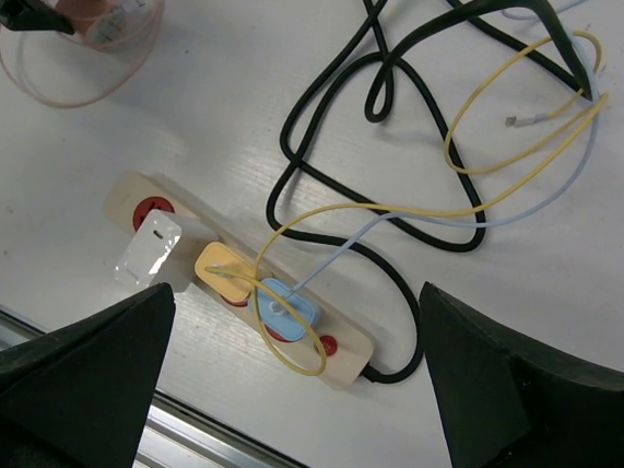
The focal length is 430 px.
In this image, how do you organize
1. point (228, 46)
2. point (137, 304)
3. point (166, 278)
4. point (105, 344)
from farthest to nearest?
point (228, 46) > point (166, 278) > point (137, 304) > point (105, 344)

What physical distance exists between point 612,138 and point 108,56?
0.439m

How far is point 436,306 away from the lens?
129mm

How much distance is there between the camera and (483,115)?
344 millimetres

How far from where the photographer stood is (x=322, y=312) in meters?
0.316

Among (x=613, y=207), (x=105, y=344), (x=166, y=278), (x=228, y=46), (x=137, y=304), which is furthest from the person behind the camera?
(x=228, y=46)

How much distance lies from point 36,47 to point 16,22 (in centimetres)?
11.0

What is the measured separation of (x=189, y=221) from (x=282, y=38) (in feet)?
0.613

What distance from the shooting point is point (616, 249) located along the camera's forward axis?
0.316 m

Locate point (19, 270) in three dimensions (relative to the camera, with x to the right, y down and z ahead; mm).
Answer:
(-273, 34, 394)

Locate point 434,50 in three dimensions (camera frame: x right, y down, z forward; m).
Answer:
(0.101, -0.151, 0.357)

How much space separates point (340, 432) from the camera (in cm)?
33.1

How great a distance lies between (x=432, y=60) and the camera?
356 mm

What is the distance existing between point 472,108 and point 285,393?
27.2cm

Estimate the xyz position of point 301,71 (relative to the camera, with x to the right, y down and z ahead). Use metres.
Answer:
(-0.010, -0.140, 0.373)

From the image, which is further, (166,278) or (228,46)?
(228,46)

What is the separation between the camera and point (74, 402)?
89mm

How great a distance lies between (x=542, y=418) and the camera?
0.069 meters

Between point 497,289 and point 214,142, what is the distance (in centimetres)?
26.2

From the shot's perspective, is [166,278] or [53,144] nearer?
[166,278]

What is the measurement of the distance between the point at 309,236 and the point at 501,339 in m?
0.242

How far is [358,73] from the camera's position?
1.194 feet

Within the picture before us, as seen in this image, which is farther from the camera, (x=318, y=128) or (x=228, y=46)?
(x=228, y=46)
